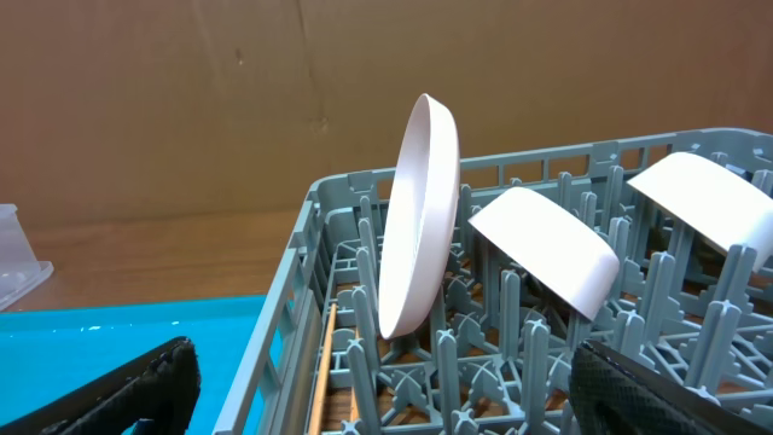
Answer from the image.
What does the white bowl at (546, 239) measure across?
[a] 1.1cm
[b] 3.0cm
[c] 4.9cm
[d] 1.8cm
[c]
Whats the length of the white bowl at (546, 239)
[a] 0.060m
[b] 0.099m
[b]
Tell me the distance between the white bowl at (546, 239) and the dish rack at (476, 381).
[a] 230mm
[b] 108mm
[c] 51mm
[b]
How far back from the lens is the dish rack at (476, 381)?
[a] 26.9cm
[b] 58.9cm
[a]
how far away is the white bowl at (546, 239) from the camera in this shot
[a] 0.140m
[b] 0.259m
[b]
